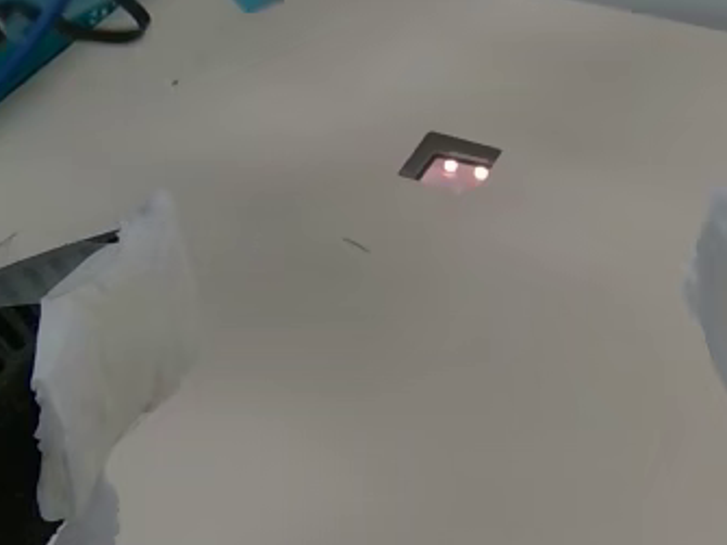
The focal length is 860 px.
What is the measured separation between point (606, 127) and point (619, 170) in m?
0.05

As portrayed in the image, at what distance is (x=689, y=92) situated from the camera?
62.6cm

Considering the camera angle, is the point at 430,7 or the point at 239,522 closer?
the point at 239,522

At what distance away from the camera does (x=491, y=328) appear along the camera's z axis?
1.731 feet

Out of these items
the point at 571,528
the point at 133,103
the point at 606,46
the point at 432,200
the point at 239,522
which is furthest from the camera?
the point at 133,103

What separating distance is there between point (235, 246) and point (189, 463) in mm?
164

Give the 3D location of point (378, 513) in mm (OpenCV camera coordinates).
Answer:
(9, 131, 469)

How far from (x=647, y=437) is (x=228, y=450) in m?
0.24

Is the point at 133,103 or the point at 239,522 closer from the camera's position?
the point at 239,522

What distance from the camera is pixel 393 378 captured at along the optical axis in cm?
52.1

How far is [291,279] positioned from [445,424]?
15.6 centimetres

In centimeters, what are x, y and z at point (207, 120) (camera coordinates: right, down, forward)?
(-12.3, -12.3, 70.9)

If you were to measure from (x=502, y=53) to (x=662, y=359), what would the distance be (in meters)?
0.32

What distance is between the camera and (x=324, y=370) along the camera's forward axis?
1.754 feet

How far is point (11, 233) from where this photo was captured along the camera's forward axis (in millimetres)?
664

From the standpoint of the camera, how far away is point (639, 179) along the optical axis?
0.58m

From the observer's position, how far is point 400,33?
73.6cm

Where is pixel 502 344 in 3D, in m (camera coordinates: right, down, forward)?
(0.086, 0.044, 0.519)

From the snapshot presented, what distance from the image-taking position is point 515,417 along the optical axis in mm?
487

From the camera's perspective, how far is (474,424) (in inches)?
19.27

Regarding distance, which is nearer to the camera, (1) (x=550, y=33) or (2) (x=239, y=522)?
(2) (x=239, y=522)

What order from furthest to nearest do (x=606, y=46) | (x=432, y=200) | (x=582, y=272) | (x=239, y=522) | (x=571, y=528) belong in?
1. (x=606, y=46)
2. (x=432, y=200)
3. (x=582, y=272)
4. (x=239, y=522)
5. (x=571, y=528)

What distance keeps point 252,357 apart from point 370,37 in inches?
12.81
